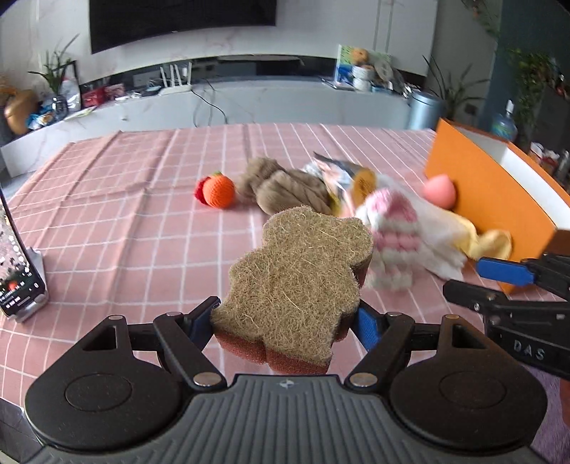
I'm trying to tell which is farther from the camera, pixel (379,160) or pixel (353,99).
Pixel (353,99).
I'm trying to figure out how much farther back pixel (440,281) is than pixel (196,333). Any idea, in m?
0.169 m.
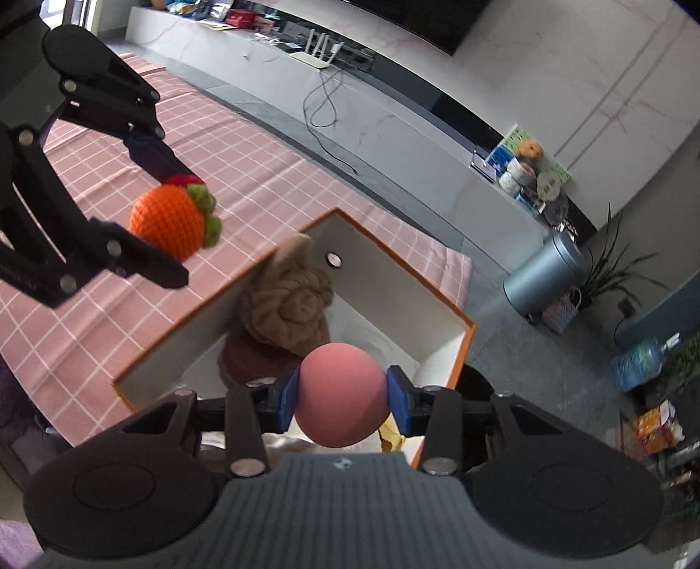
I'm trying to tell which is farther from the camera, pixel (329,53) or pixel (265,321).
Pixel (329,53).
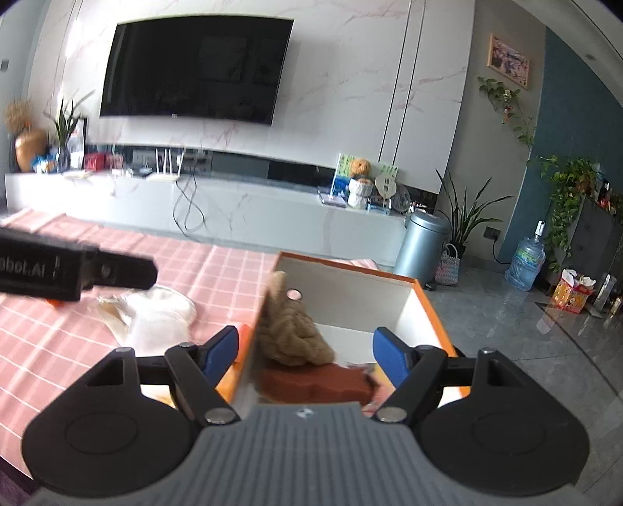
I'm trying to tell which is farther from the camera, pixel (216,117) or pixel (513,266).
Pixel (513,266).
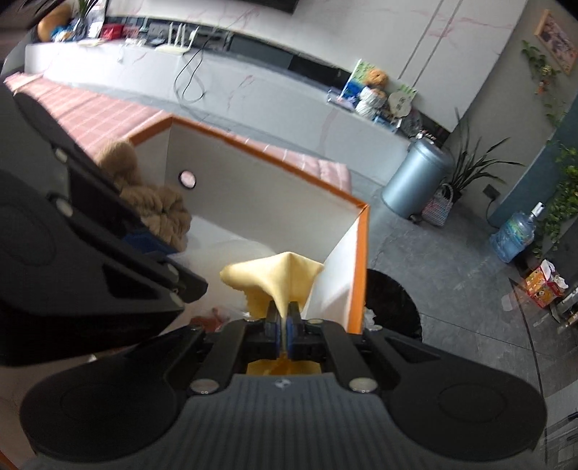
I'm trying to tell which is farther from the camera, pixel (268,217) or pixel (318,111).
Pixel (318,111).
